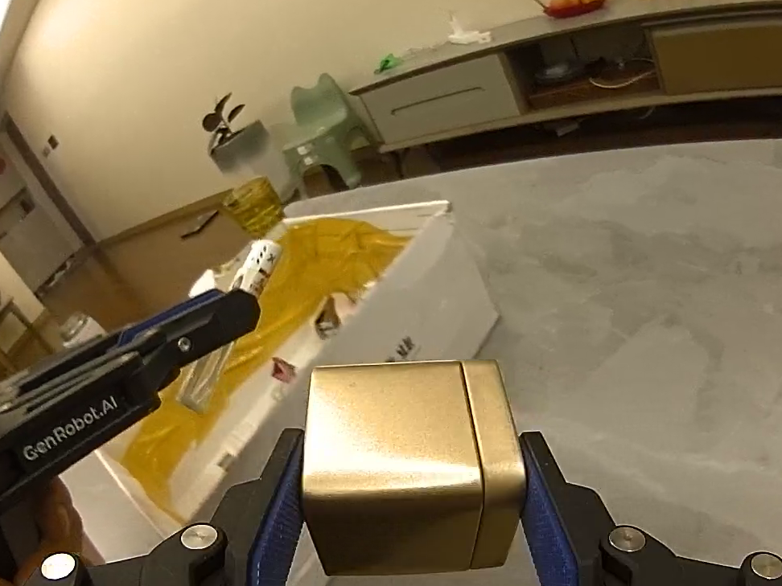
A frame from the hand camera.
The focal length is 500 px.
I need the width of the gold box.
Around 2.0 inches.
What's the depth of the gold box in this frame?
Around 4.2 inches.
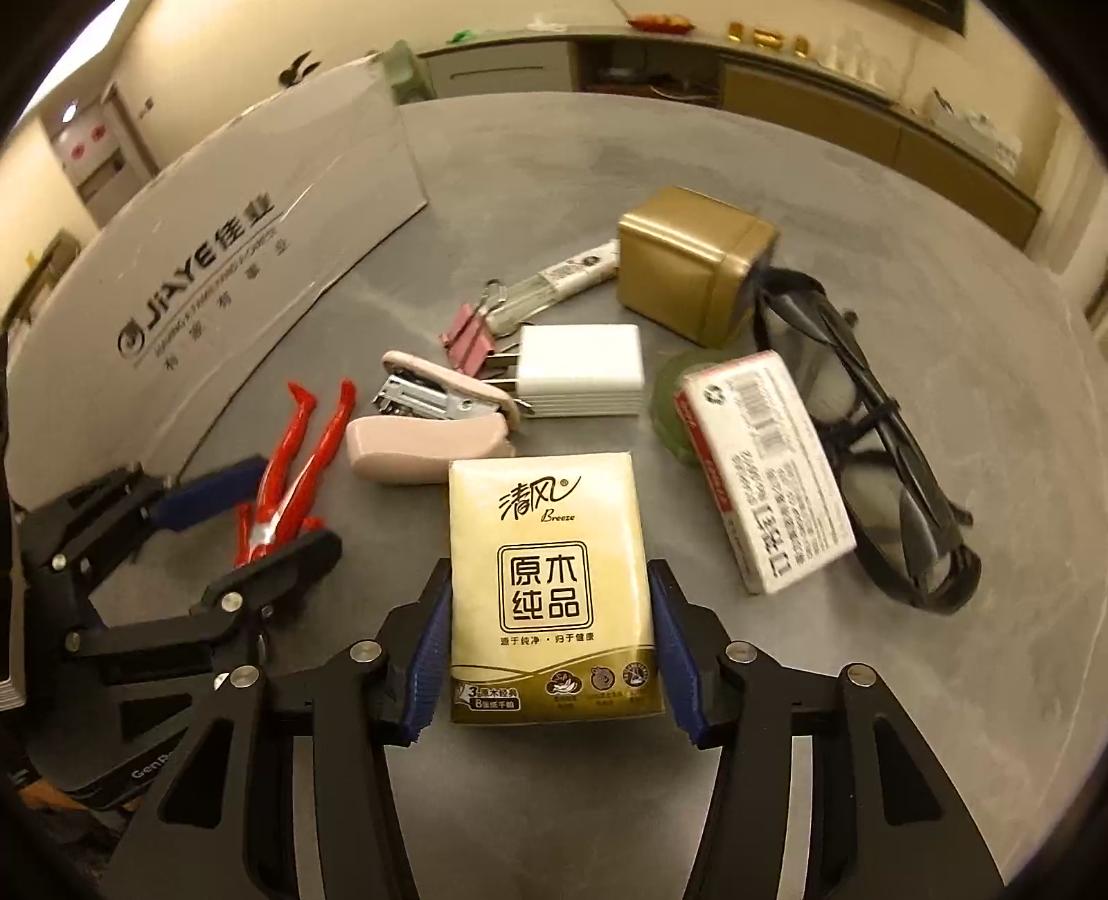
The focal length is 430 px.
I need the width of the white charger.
Around 1.6 inches.
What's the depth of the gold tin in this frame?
Around 4.7 inches.
